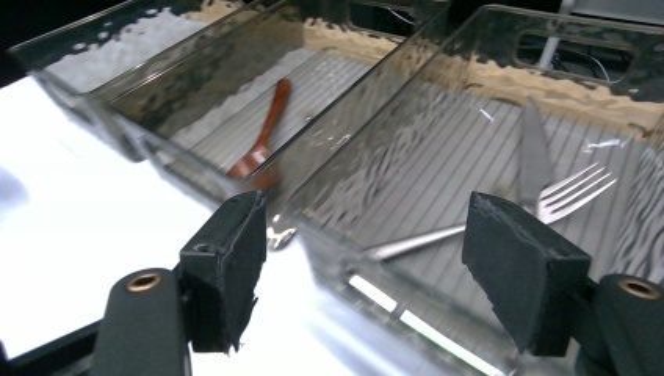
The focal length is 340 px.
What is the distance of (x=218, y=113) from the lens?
33.2cm

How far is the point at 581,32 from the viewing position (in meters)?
0.26

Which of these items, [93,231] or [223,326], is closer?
[223,326]

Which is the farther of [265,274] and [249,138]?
[249,138]

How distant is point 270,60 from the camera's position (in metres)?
0.36

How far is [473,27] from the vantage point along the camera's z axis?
284 mm

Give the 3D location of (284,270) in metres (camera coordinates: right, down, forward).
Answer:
(-0.031, 0.055, 0.226)

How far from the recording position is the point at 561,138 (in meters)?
0.28

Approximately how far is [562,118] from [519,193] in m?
0.10

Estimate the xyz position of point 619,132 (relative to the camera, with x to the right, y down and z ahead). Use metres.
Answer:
(0.233, -0.045, 0.274)

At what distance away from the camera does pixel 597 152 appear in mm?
263

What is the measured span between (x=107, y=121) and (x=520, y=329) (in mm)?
324

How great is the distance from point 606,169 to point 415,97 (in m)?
0.15

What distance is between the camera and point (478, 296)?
0.20m

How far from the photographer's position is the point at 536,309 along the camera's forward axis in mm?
69

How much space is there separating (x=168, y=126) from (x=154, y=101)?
1.00 inches

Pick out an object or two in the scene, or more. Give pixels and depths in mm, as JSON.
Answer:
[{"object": "knife", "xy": [536, 148], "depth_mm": 271}, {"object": "fork", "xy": [553, 209], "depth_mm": 233}]

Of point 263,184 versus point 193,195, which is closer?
point 263,184
